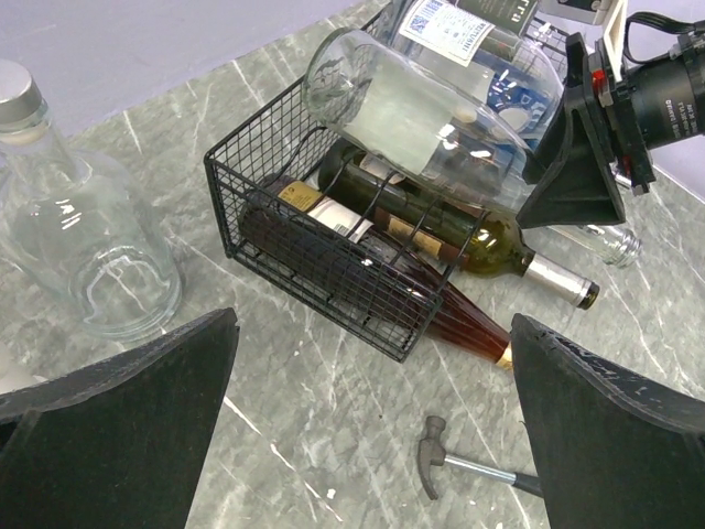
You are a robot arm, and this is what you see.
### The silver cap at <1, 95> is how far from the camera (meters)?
0.239

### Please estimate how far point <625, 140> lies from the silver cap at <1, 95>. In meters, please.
0.342

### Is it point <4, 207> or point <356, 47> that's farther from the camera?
point <356, 47>

